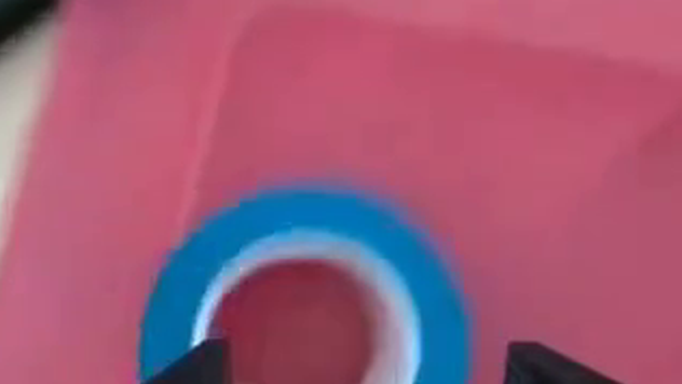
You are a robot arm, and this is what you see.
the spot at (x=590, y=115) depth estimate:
162 millimetres
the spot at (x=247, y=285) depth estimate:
154 millimetres
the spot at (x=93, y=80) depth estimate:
165 millimetres
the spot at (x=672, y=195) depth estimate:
158 millimetres
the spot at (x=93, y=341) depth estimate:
151 millimetres
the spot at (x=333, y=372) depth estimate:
150 millimetres
